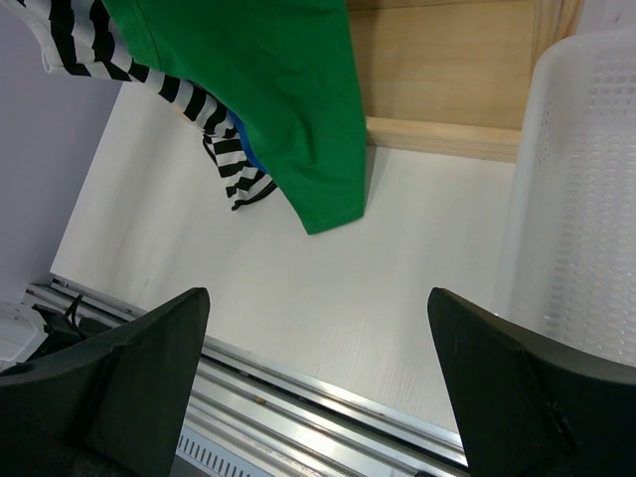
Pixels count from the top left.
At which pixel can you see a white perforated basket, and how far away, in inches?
column 586, row 199, 15.8 in
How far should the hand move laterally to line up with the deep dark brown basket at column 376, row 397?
Deep dark brown basket not visible
